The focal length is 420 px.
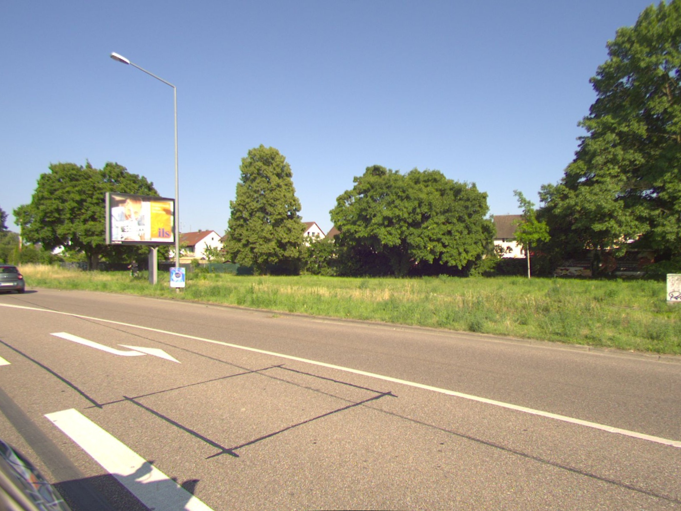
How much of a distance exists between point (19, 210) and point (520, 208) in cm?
5996

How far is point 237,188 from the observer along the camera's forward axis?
51.3 m

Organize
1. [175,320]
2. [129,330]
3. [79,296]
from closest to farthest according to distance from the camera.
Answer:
[129,330] < [175,320] < [79,296]

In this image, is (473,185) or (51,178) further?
(51,178)

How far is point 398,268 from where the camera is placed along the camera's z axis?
4288 centimetres

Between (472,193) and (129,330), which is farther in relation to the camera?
(472,193)

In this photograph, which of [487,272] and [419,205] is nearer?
[419,205]

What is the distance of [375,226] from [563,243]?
740 inches

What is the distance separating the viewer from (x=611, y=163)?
104 ft

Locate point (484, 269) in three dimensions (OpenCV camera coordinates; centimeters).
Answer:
(1518, 145, 4394)

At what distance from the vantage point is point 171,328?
10.3m

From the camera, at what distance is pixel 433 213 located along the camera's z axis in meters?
35.9

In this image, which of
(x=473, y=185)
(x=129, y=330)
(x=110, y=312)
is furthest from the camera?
(x=473, y=185)

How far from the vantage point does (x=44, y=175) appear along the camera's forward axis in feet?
179

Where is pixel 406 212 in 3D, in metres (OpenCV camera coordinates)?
(5.45, -3.42, 34.51)

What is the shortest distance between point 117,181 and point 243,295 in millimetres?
47746

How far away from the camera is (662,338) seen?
766 centimetres

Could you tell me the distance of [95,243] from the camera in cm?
5285

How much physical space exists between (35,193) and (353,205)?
42.3 meters

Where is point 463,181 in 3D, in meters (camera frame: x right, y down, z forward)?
(11.52, -6.68, 39.07)

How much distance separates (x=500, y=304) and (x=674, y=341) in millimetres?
5089

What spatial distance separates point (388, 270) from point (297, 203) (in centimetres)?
1337

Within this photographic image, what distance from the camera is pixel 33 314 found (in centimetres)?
1359
